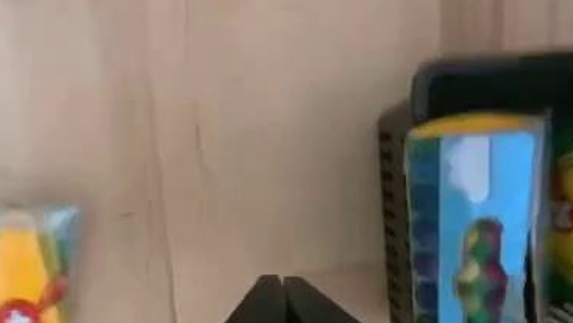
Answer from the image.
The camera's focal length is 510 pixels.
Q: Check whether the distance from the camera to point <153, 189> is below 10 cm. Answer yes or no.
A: No.
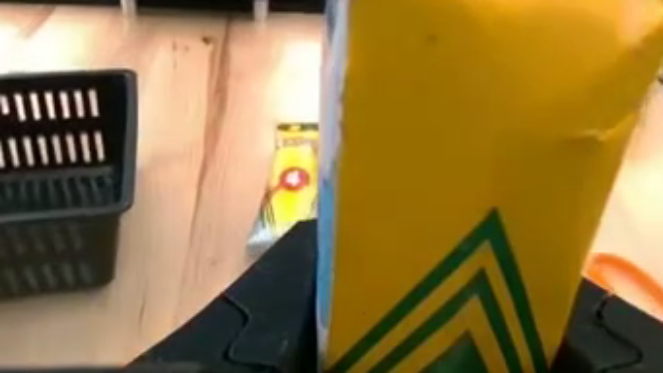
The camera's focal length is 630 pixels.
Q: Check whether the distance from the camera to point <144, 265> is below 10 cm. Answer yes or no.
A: No.
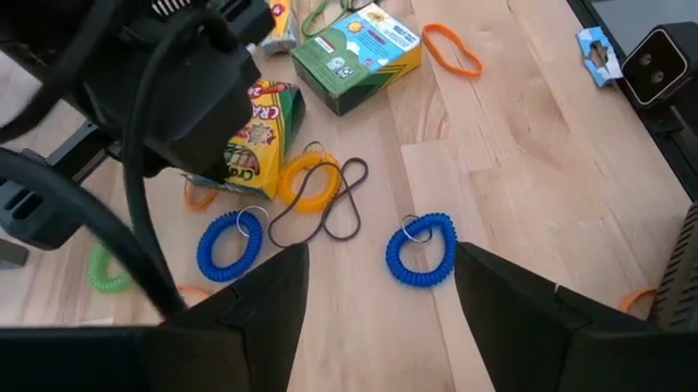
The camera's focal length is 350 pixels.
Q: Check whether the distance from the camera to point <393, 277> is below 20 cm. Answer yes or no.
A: No.
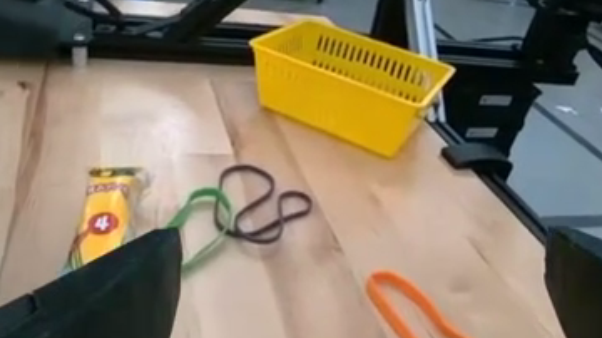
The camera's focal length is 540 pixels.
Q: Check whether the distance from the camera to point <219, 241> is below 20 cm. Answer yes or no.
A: No.
